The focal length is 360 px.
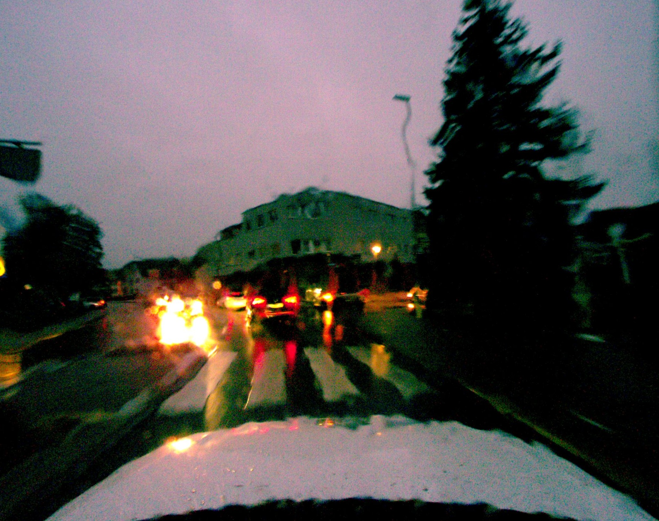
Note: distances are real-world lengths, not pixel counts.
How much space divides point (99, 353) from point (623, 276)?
3505 cm

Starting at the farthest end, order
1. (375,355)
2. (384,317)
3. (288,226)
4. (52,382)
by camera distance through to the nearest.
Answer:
(288,226)
(384,317)
(375,355)
(52,382)

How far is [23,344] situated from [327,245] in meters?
24.8

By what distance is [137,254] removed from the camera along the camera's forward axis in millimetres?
9064

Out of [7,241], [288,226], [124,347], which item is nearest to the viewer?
[124,347]

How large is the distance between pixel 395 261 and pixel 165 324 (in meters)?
34.7

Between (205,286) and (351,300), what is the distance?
43.3m

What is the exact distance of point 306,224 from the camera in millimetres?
34609

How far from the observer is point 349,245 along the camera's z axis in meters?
36.5

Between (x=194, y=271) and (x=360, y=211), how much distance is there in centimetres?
3567

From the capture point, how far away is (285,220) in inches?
1391

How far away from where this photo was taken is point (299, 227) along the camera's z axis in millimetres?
34688

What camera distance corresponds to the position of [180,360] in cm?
736

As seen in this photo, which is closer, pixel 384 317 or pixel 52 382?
pixel 52 382

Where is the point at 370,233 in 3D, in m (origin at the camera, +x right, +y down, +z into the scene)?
(4.52, -2.95, 39.77)

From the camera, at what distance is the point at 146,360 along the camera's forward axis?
770 cm

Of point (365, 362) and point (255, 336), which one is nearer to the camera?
point (365, 362)

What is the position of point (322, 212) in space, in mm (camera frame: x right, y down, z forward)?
(-683, -4571, 34920)

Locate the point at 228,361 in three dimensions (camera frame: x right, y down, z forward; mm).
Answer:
(-2123, 2086, 7410)

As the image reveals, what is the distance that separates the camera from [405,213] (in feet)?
152

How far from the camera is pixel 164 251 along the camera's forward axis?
29.9 ft

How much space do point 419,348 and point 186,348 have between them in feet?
18.3

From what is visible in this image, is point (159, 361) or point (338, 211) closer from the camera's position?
point (159, 361)
